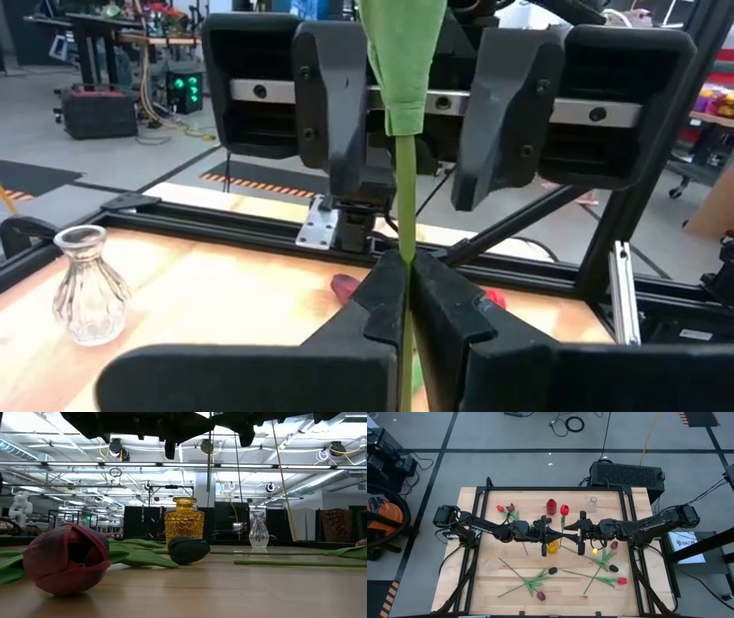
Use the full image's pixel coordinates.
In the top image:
To line the hand up with the leaf near (401, 52), how far left or right, and how far up or down? Round it. Say it as you would aloud.

Left zero centimetres / up six centimetres

At what distance from the camera does the leaf near (401, 52) appear? Round it. Say it as you would aloud.

Nine centimetres

